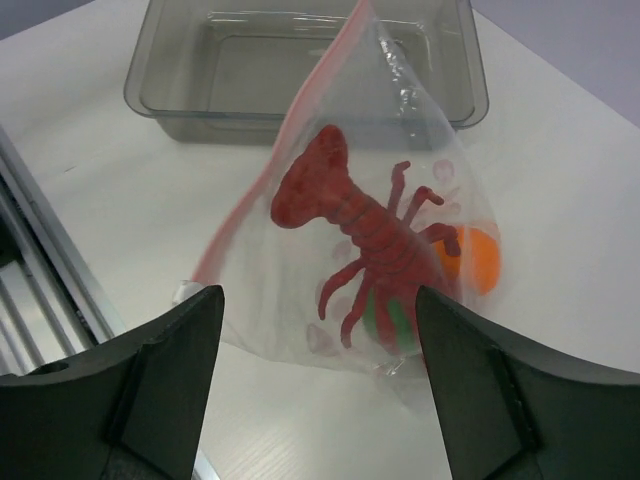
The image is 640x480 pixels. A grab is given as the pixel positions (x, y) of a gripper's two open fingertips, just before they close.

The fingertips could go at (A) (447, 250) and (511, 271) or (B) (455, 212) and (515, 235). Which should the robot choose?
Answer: A

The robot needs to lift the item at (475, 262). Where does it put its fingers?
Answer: [[454, 264], [501, 277]]

